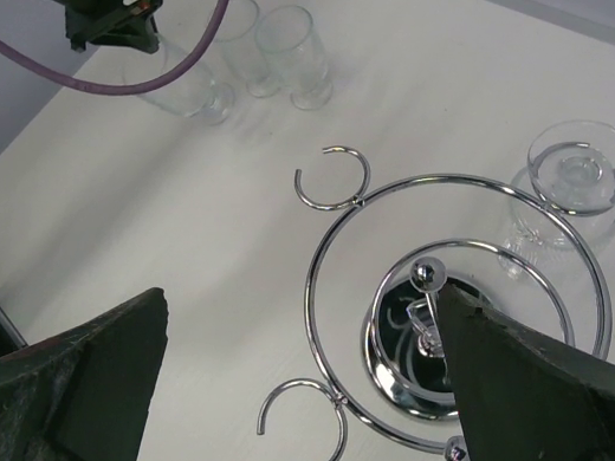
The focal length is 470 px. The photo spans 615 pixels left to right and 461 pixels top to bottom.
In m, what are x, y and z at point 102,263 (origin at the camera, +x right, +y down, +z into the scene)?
(-0.265, 0.042, 0.600)

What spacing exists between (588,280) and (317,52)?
36.8 cm

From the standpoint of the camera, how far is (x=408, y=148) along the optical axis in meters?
0.535

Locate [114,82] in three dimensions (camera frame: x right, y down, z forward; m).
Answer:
(-0.299, -0.230, 0.720)

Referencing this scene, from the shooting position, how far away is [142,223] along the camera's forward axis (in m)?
0.605

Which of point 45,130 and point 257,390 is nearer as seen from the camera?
point 257,390

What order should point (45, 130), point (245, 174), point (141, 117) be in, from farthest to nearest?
point (45, 130) > point (141, 117) > point (245, 174)

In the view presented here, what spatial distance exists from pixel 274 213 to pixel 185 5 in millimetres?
416

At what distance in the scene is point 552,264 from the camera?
444mm

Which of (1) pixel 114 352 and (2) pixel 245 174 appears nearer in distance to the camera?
(1) pixel 114 352

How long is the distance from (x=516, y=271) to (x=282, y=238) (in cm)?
25.3

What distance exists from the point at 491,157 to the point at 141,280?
0.435 meters

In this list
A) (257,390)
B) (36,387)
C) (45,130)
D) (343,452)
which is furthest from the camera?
(45,130)

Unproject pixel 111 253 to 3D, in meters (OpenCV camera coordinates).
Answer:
(-0.253, 0.030, 0.601)

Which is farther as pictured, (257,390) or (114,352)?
(257,390)

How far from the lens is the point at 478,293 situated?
450 mm

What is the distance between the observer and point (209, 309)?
0.533m

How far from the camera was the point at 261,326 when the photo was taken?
0.507m

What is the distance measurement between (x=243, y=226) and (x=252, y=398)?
0.198m

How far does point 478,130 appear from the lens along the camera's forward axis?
518mm

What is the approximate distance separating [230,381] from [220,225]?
0.185 meters

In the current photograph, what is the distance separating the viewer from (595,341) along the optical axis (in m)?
0.399

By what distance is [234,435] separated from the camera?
0.472 metres
